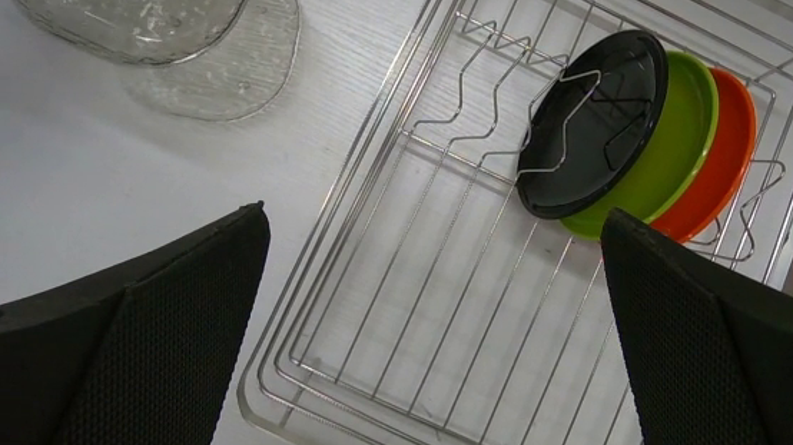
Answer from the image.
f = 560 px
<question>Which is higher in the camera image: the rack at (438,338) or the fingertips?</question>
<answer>the fingertips</answer>
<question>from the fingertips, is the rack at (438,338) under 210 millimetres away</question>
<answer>no</answer>
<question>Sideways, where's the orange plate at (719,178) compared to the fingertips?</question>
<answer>right 167 millimetres</answer>
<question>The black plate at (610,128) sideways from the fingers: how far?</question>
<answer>right 109 millimetres</answer>
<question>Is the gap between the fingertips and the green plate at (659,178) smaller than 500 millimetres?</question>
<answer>yes</answer>
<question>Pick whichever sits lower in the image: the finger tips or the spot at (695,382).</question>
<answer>the spot at (695,382)</answer>
